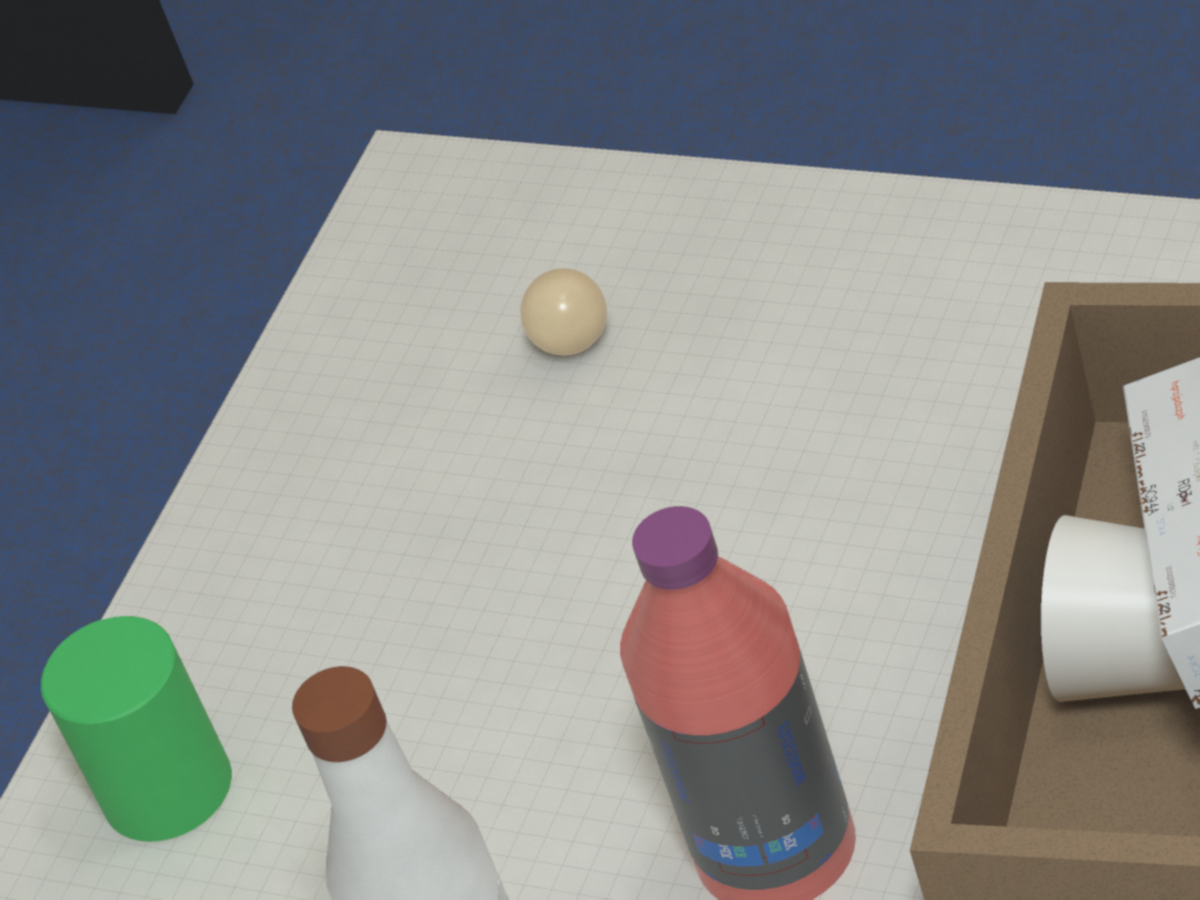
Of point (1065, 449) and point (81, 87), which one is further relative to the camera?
point (81, 87)

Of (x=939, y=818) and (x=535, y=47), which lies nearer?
(x=939, y=818)

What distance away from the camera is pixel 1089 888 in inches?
58.65

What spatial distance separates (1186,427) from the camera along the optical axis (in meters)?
1.594

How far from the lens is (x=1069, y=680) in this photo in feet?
5.197

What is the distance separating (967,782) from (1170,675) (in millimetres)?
105

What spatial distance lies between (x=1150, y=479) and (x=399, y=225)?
0.486 meters

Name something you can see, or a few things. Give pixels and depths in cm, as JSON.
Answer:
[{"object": "bottle", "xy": [732, 719], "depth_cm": 150.6}, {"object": "cylinder", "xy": [137, 728], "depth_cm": 164.2}]

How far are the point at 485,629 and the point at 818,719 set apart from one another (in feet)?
0.745

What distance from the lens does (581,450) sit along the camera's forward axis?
1793 millimetres

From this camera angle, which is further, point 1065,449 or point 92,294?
point 92,294

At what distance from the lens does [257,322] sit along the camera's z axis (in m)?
2.963

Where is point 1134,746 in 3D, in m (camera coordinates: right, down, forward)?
(0.214, 0.119, 1.600)

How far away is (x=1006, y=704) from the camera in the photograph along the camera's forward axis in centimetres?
158.3

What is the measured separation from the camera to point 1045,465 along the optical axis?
163.9 centimetres

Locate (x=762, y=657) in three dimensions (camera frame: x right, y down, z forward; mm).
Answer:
(61, 78, 1500)

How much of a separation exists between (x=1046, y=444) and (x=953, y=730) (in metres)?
0.160

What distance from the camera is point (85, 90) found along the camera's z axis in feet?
10.388
